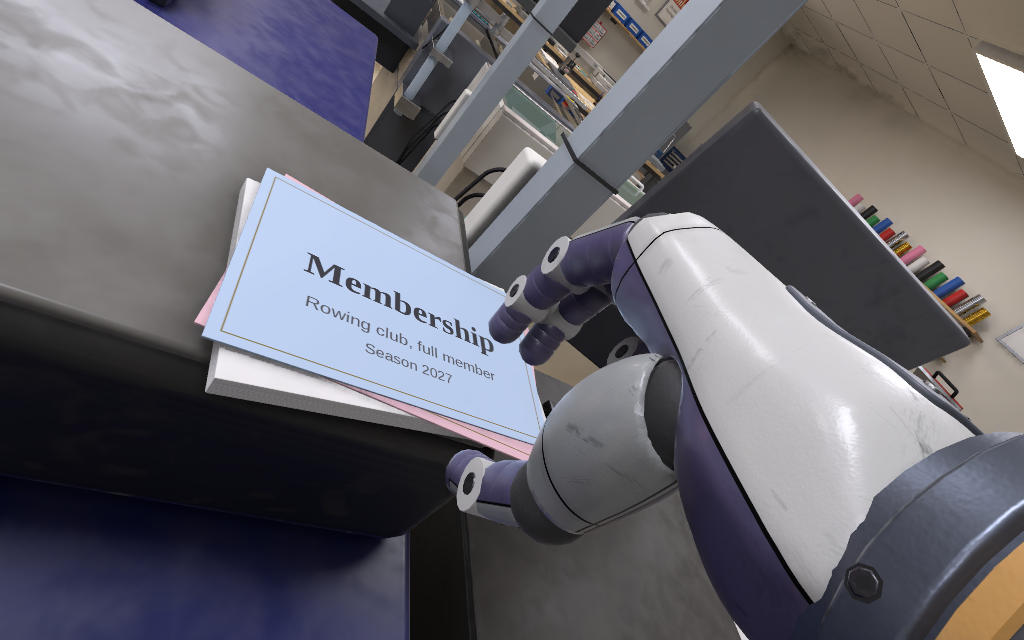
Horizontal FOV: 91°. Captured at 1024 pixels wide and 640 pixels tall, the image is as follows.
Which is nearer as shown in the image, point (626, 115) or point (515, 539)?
point (626, 115)

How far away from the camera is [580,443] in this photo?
103 millimetres

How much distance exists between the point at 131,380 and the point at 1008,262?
5691 mm

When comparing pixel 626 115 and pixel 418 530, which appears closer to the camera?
pixel 626 115

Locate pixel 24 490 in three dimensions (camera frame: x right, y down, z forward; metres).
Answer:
(-0.258, 0.090, 0.266)

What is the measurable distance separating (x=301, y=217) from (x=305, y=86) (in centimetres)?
74.6

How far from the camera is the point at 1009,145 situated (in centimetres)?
391.6

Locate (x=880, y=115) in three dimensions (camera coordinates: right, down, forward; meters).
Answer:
(3.939, -2.186, 5.381)

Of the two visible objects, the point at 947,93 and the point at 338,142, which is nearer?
the point at 338,142

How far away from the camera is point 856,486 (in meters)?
0.064

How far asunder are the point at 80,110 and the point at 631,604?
31.31 inches

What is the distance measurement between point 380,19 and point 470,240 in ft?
5.748

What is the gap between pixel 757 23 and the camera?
488mm

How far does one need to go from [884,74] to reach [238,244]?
6.411 metres

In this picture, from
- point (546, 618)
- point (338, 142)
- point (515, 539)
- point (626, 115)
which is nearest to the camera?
point (338, 142)

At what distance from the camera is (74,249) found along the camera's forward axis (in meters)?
0.219

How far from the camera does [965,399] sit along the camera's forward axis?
393.8cm

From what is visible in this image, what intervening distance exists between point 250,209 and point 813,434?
0.302 metres

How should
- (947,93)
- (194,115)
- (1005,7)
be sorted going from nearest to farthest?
(194,115)
(1005,7)
(947,93)

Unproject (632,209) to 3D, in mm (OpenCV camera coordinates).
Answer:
(160, -146, 666)

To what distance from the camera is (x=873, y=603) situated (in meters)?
0.054

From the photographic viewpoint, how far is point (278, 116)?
1.292ft

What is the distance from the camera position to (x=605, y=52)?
649.2 centimetres
